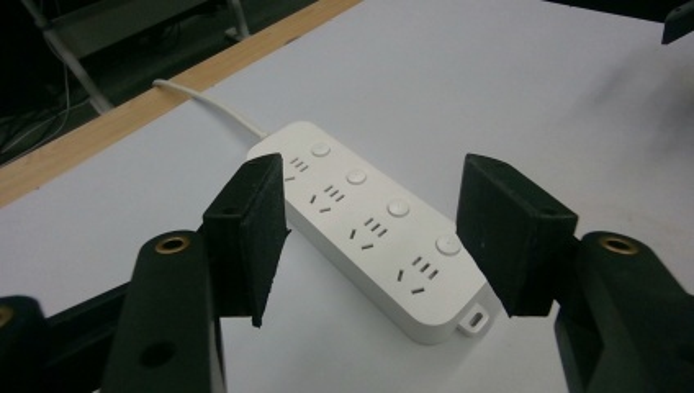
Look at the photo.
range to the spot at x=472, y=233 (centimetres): 10.2
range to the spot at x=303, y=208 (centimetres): 25.0
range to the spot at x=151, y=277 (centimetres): 6.6
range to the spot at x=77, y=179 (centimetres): 34.0
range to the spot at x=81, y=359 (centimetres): 6.6
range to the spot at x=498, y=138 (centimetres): 32.4
